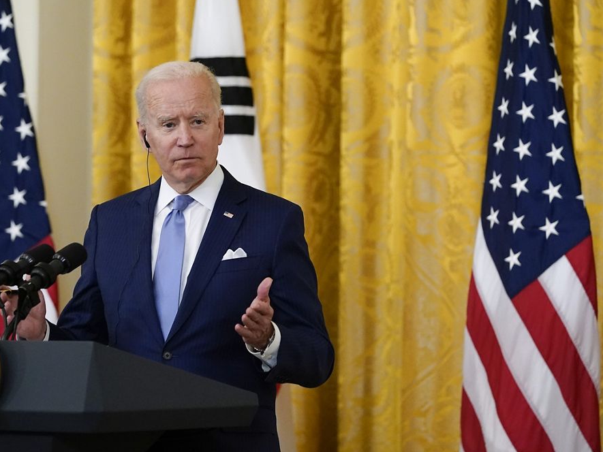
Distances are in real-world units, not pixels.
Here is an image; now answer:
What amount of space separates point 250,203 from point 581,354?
179 centimetres

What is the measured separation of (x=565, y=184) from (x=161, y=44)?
8.91 feet

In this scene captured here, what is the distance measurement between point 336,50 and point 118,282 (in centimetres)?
359

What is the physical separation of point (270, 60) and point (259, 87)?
202 millimetres

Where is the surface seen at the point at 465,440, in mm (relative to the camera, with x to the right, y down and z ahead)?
(590, 770, 6760)

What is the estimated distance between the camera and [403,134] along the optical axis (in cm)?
784

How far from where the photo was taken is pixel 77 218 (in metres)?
8.50

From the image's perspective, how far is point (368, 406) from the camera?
7.90 metres

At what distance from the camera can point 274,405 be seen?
4826mm

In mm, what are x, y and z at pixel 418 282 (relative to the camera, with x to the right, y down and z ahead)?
(480, 234, 7748)

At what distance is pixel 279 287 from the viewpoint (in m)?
4.78

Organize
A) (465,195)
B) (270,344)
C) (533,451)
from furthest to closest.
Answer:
1. (465,195)
2. (533,451)
3. (270,344)

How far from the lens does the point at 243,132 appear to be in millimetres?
7616

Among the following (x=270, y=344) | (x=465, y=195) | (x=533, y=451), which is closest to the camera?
(x=270, y=344)

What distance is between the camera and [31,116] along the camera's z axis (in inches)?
312

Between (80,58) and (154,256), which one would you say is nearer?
(154,256)

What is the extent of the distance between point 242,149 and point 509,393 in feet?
5.59

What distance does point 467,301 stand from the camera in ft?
22.8

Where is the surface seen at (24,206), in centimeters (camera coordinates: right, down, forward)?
(-114, -8, 771)

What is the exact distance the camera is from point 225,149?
7580 mm

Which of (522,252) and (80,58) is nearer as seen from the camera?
(522,252)

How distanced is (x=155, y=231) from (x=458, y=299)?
2.79 meters
